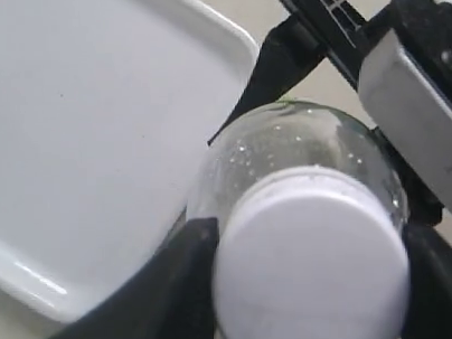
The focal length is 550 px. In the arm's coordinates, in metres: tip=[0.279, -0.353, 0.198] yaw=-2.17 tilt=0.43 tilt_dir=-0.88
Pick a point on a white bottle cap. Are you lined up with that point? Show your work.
White bottle cap: at (312, 286)
Spot straight below the gripper: (267, 186)
Gap right in the image ~ -0.004 m
Gap up in the image ~ 0.000 m
Image right, in the arm's axes = (cos(yaw), sin(yaw)) = (cos(-2.17), sin(-2.17)) = (-0.564, -0.826)
Image up, in the arm's axes = (-sin(yaw), cos(yaw)) = (0.826, -0.564)
Move = gap right * image right + gap up * image up = -0.004 * (-0.564, -0.826) + 0.000 * (0.826, -0.564) = (0.002, 0.003) m
Target = tip + move = (0.279, -0.353) + (0.002, 0.003) = (0.281, -0.350) m
Length of the move = sqrt(0.002**2 + 0.003**2) = 0.004 m
Lined up (within 0.02 m)? 0.004 < 0.02, so yes
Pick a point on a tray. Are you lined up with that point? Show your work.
Tray: at (65, 97)
Spot straight below the gripper: (267, 186)
Gap right in the image ~ -0.119 m
Gap up in the image ~ 0.053 m
Image right, in the arm's axes = (cos(yaw), sin(yaw)) = (cos(-2.17), sin(-2.17)) = (-0.564, -0.826)
Image up, in the arm's axes = (-sin(yaw), cos(yaw)) = (0.826, -0.564)
Move = gap right * image right + gap up * image up = -0.119 * (-0.564, -0.826) + 0.053 * (0.826, -0.564) = (0.111, 0.068) m
Target = tip + move = (0.279, -0.353) + (0.111, 0.068) = (0.390, -0.285) m
Length of the move = sqrt(0.111**2 + 0.068**2) = 0.130 m
Lined up (within 0.02 m)? 0.130 >= 0.02, so no
